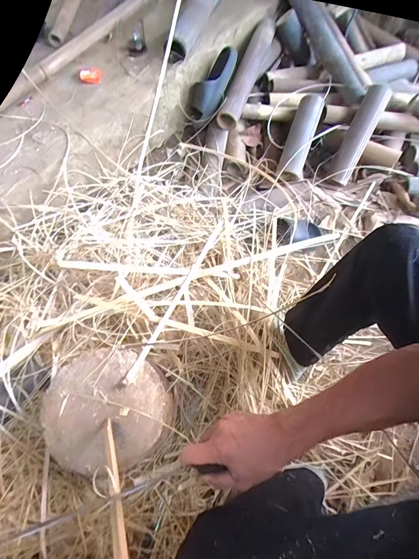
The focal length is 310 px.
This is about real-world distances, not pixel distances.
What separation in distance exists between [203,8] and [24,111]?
64.0cm

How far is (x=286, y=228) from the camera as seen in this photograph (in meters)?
0.96

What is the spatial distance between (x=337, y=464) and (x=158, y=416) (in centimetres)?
45.8

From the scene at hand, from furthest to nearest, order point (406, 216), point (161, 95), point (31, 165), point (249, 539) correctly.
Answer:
point (406, 216), point (161, 95), point (31, 165), point (249, 539)

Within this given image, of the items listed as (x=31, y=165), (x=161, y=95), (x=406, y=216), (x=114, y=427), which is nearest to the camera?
(x=114, y=427)

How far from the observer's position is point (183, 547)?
0.36 meters

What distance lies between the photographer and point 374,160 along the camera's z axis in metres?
1.14

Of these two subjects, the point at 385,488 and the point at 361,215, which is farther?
the point at 361,215

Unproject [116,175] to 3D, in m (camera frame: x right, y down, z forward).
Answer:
(-0.280, -0.313, 0.932)

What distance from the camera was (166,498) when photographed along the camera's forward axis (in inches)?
26.07

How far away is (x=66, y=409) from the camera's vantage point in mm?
626

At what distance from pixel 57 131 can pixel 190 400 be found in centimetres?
81.0

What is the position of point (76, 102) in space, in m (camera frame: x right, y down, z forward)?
(-0.397, -0.525, 0.919)

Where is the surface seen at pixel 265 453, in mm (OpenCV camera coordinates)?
(70, 217, 385)

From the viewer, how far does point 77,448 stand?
0.61 metres

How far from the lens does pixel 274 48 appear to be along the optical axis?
108.8 centimetres

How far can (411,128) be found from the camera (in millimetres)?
1138

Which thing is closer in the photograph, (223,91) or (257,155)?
(223,91)

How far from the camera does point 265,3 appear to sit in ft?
3.57

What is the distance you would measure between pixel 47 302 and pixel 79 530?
520mm

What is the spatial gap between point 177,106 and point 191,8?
0.29 meters

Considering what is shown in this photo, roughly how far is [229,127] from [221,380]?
784mm

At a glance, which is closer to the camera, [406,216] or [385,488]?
[385,488]
